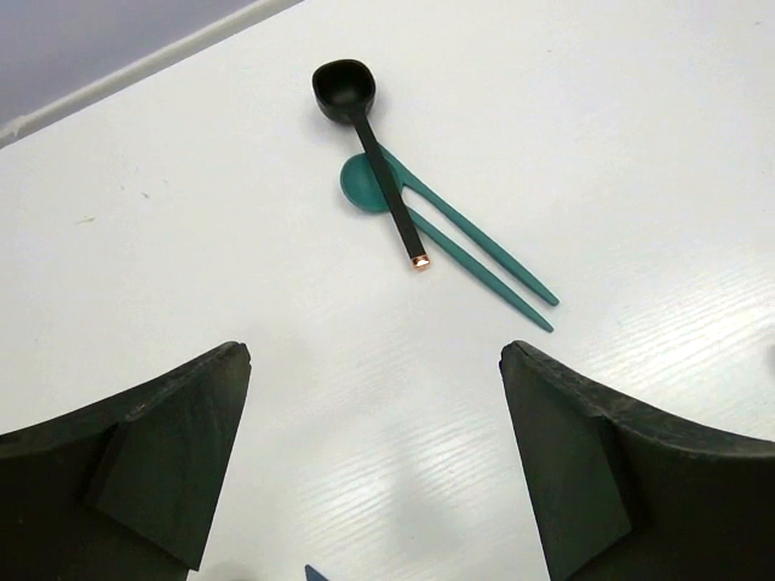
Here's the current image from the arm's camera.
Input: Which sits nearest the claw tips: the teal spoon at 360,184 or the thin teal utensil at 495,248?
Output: The thin teal utensil
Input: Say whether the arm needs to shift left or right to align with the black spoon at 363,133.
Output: Left
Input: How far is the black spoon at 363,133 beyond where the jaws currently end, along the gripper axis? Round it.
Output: 9 inches
